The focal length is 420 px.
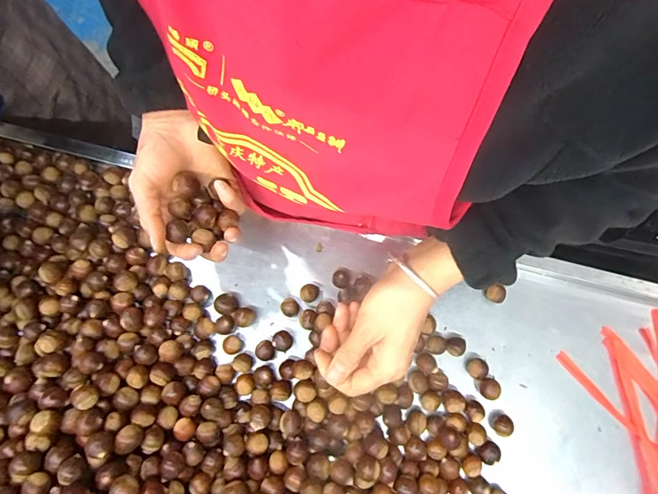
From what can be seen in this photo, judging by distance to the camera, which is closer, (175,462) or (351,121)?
(351,121)

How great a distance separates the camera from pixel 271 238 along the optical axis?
1.700 ft

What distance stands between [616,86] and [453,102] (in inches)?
2.58

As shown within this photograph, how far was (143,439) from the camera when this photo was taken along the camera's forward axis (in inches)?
16.25

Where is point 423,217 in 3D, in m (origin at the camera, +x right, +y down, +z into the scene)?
(0.060, -0.019, 0.261)

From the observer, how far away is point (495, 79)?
0.563 feet

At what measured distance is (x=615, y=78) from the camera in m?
0.165

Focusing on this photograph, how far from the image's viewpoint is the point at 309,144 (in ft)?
0.801

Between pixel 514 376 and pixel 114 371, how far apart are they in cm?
43.7

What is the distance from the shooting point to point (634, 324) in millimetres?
478

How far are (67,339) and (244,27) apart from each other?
1.309ft

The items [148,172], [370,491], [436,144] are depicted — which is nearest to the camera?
[436,144]

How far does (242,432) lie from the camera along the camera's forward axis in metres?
0.448

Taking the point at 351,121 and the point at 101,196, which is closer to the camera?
the point at 351,121

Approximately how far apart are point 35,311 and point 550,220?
1.698ft

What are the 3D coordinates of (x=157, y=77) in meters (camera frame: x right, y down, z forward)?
(-0.151, -0.150, 0.375)

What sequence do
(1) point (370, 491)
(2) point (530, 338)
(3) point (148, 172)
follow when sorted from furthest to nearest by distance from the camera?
(2) point (530, 338)
(1) point (370, 491)
(3) point (148, 172)

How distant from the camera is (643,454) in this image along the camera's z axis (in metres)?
0.445

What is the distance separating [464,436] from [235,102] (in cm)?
39.7

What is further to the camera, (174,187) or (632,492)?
(632,492)

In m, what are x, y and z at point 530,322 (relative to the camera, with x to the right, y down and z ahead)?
(0.241, 0.090, 0.485)

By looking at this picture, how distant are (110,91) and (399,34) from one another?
794 millimetres

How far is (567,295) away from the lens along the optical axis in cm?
49.1
